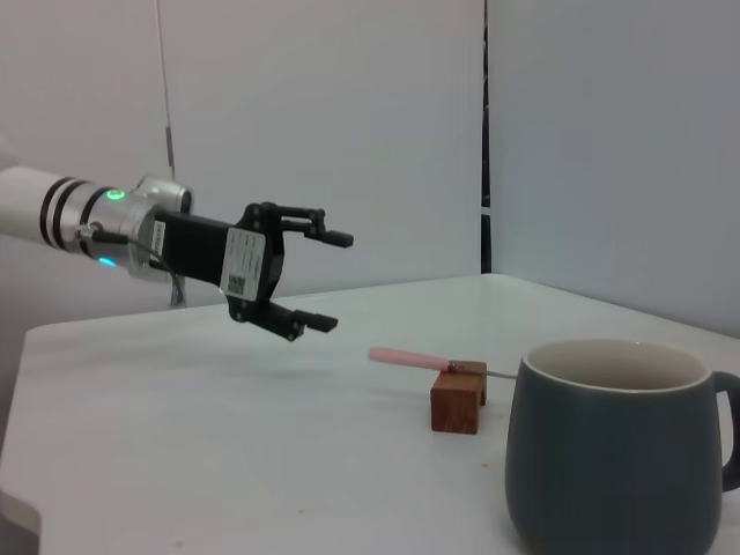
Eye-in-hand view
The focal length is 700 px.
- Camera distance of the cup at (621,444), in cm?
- 27.6cm
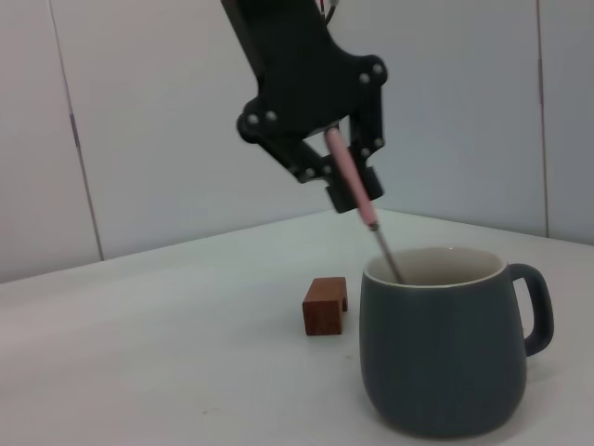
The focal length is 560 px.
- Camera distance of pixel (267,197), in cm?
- 92.4cm
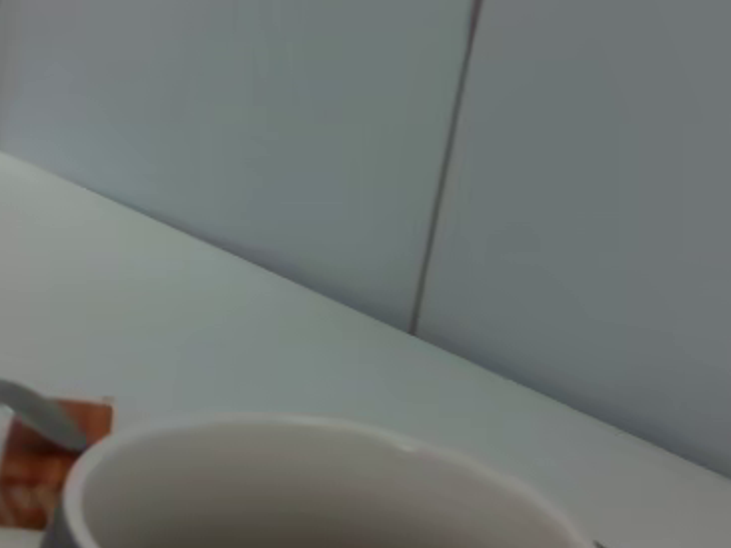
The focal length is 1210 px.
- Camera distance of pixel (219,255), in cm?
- 69.0cm
